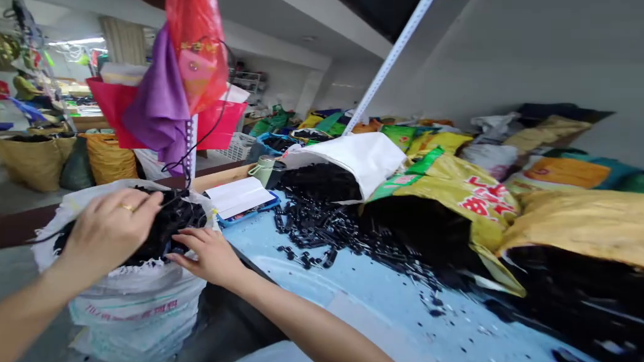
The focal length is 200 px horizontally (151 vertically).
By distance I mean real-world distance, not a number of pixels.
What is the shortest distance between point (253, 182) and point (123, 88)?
0.508 metres

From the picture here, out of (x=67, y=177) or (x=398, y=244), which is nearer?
(x=398, y=244)

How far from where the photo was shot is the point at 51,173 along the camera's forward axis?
1107 millimetres

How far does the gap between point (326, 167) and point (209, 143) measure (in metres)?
0.722

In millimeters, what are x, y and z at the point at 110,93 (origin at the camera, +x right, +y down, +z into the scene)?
(-390, -228, 247)

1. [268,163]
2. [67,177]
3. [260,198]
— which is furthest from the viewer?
[67,177]

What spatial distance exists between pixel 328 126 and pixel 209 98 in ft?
8.544

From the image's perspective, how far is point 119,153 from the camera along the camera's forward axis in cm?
137.0

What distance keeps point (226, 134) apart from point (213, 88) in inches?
7.04

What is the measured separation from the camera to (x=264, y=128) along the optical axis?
363.4 centimetres

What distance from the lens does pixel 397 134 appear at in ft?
9.664

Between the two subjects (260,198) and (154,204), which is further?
(260,198)

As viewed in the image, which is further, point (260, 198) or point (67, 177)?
point (67, 177)

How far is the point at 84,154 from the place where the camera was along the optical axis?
1254 millimetres

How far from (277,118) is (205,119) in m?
3.614

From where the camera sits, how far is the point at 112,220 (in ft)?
0.443

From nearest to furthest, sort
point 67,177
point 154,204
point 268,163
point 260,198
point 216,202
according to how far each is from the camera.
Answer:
point 154,204 < point 216,202 < point 260,198 < point 268,163 < point 67,177

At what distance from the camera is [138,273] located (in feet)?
0.763

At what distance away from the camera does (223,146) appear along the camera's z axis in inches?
20.56

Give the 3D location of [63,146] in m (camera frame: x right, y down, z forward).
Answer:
(-2.577, -0.459, 1.170)

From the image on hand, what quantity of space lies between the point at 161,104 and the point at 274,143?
2.860 feet

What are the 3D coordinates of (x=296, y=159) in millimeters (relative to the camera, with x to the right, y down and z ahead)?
(-122, -149, 1040)

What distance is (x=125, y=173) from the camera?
148.8 cm
